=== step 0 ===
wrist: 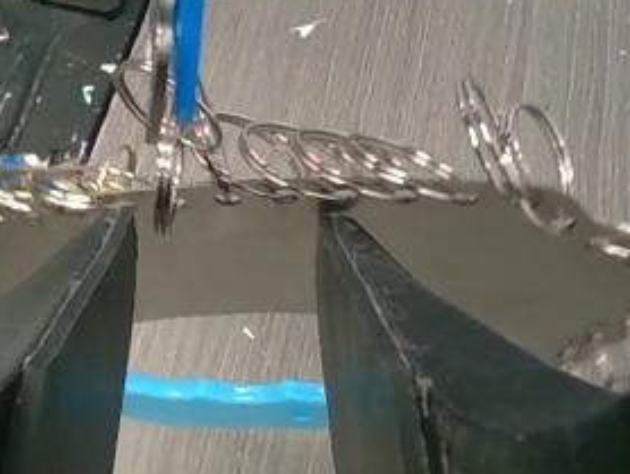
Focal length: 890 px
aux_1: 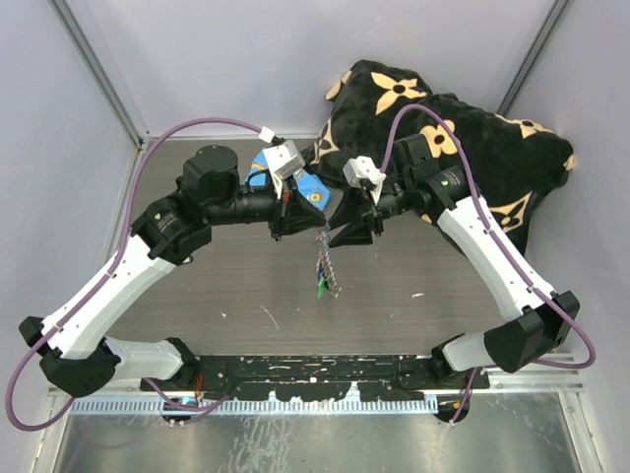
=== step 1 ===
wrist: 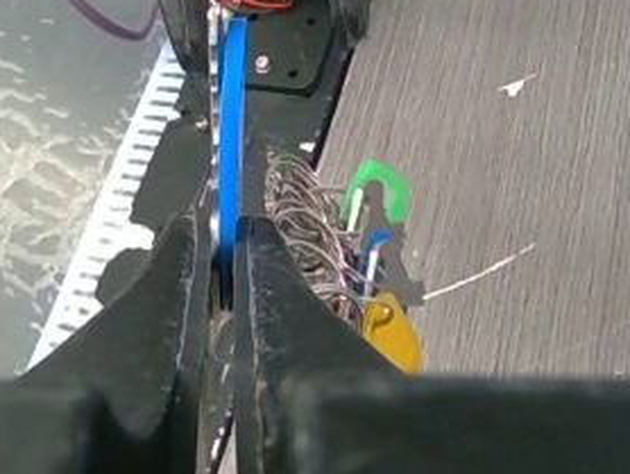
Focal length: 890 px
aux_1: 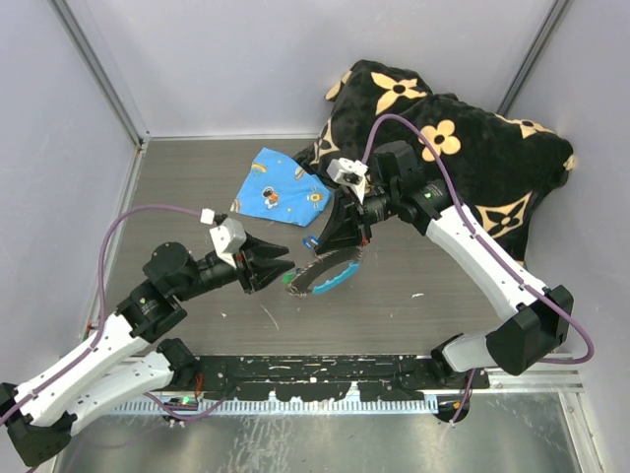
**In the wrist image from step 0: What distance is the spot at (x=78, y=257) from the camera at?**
0.12 m

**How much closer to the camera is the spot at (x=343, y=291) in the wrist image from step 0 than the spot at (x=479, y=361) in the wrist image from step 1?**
0.33 m

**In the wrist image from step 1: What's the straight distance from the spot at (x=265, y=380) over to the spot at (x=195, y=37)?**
0.10 m

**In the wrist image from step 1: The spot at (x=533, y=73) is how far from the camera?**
0.51 m

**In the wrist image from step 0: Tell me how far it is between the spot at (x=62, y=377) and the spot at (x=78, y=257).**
0.03 m

